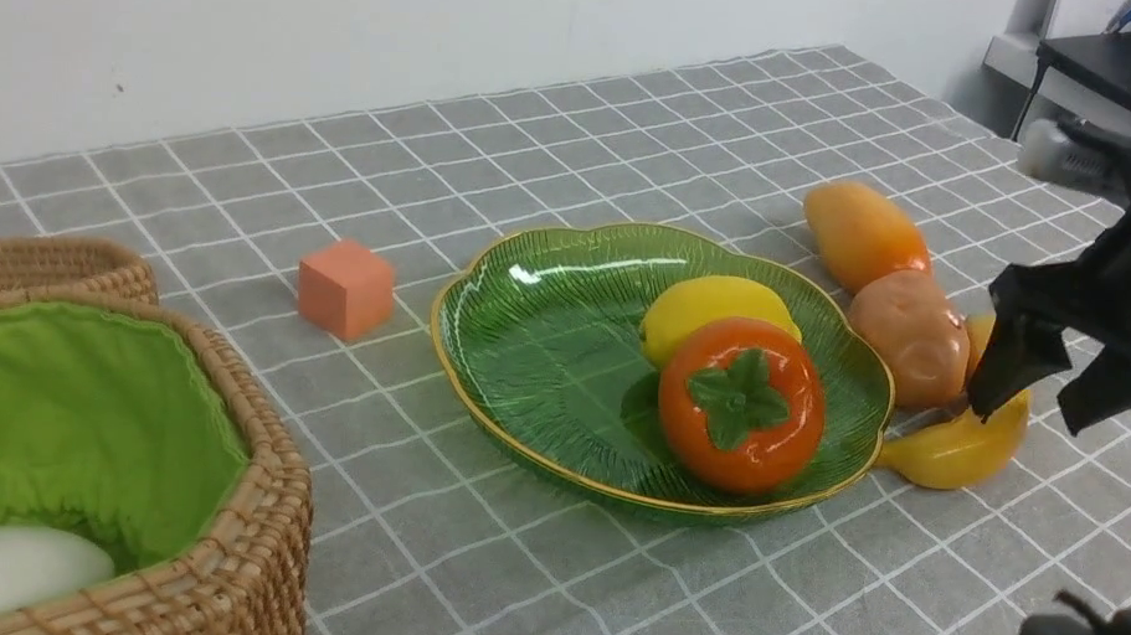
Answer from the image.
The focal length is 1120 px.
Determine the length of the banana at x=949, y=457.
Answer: 76 millimeters.
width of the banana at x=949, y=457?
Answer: 39 millimeters.
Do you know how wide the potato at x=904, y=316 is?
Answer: 52 millimeters.
